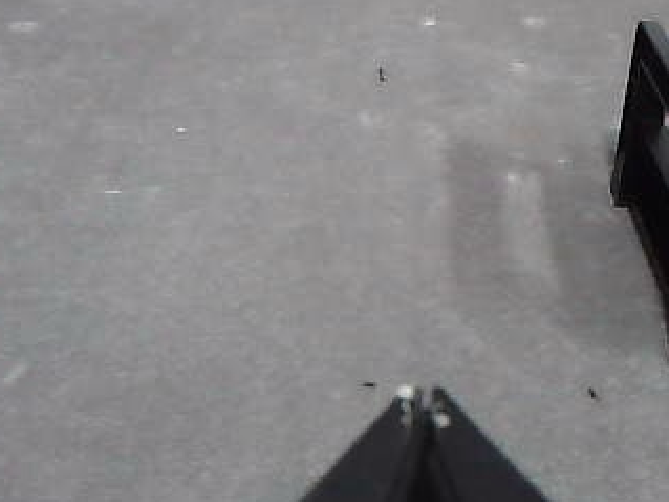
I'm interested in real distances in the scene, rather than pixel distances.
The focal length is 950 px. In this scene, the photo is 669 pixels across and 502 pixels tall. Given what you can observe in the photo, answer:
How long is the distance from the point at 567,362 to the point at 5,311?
195 mm

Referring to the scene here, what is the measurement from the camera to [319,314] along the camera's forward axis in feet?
1.120

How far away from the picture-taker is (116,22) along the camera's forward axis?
1.897 ft

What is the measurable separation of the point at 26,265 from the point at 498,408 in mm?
186

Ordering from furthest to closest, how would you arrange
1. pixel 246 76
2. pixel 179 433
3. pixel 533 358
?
pixel 246 76, pixel 533 358, pixel 179 433

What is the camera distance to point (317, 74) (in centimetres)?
51.1

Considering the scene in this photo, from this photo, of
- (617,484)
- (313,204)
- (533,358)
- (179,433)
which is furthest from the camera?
(313,204)

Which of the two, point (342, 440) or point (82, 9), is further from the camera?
point (82, 9)

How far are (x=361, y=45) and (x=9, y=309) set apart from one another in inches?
10.83

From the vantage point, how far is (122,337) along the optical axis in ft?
1.095

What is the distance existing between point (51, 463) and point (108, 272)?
0.095 metres

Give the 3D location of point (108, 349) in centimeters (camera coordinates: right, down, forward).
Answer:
(-7.5, 3.3, 32.8)

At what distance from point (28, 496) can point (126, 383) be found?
0.049 m

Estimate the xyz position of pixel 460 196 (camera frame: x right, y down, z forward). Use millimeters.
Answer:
(54, -24, 407)

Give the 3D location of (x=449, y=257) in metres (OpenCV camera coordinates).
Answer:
(0.045, 0.003, 0.370)

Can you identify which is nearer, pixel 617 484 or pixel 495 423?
pixel 617 484

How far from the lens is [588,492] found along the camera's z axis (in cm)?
27.1

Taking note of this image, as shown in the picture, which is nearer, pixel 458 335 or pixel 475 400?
pixel 475 400

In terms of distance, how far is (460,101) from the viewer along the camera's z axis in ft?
1.581

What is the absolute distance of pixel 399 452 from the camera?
0.108m

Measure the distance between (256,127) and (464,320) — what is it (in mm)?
172

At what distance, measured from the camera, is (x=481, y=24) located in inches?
22.47

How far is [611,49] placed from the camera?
53.8 centimetres
